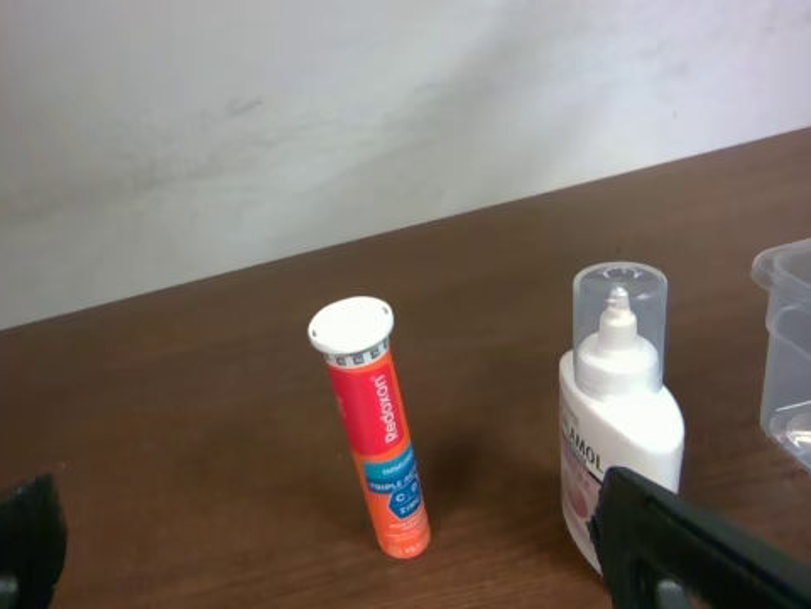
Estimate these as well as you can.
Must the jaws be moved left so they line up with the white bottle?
no
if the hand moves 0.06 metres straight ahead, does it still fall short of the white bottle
yes
